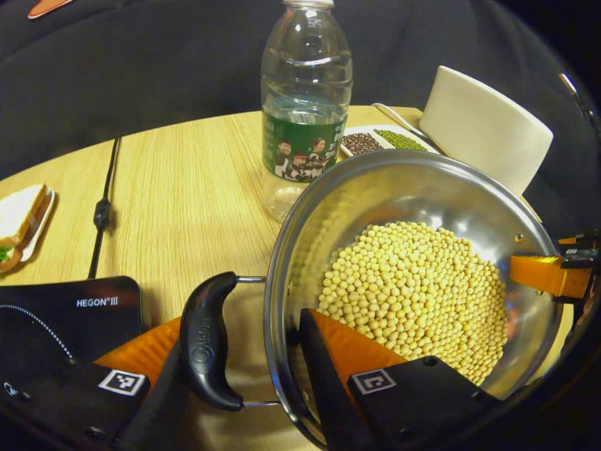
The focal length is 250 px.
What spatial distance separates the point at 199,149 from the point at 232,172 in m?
0.072

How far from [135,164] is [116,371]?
11.27 inches

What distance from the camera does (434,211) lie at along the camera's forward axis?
0.711 ft

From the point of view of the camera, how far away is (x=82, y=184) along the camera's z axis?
0.703ft

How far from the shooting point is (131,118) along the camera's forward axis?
0.269 m

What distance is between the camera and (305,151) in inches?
6.54

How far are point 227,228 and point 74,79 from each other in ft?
1.121

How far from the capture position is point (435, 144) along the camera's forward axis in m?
0.377

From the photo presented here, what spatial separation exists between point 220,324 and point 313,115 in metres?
0.151

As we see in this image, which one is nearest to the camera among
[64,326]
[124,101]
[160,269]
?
[64,326]

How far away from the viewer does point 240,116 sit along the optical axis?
0.349 m

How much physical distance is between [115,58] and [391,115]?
20.17 inches

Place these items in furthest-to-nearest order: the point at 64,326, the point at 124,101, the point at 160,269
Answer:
the point at 124,101 > the point at 160,269 > the point at 64,326

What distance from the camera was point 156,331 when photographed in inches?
3.96

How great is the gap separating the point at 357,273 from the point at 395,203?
0.267 ft

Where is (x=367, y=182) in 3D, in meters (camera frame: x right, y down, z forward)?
(0.052, -0.036, 0.177)

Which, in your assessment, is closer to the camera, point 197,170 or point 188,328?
point 188,328

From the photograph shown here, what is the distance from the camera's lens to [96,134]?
25.6 cm

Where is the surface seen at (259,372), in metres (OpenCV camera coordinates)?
(-0.022, 0.118, 0.141)

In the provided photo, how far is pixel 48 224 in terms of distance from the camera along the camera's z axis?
0.546 feet

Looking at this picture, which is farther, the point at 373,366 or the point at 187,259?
the point at 187,259

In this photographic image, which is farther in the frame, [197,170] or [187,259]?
[197,170]

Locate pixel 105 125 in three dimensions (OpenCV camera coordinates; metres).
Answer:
(-0.291, -0.175, 0.252)
